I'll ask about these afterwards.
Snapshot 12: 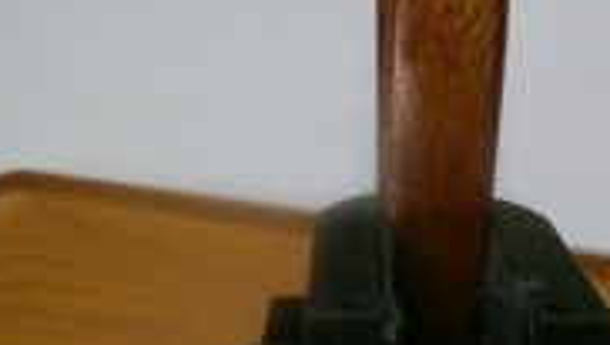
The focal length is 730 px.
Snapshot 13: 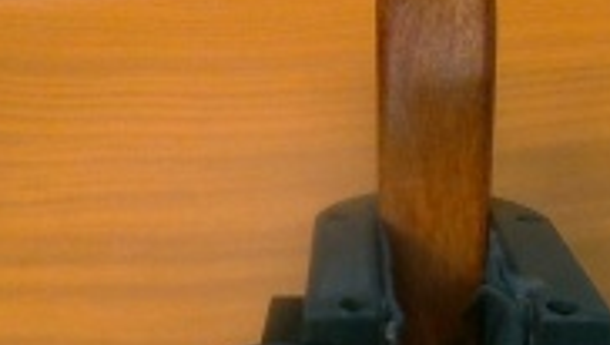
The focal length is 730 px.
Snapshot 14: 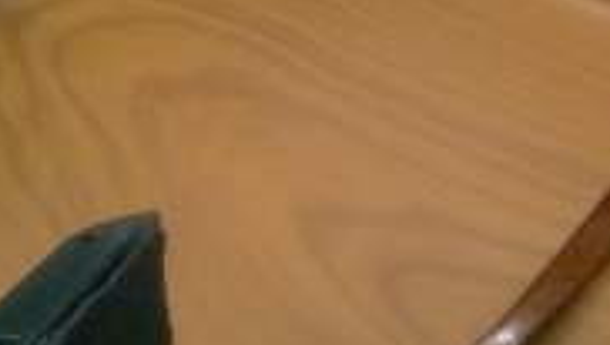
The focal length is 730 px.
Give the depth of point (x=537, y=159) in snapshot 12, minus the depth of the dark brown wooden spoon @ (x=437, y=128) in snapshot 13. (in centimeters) 23
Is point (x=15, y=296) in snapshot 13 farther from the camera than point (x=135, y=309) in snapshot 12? nope
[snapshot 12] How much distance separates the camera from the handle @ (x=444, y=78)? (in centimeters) 8
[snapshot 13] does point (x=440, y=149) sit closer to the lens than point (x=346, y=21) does yep
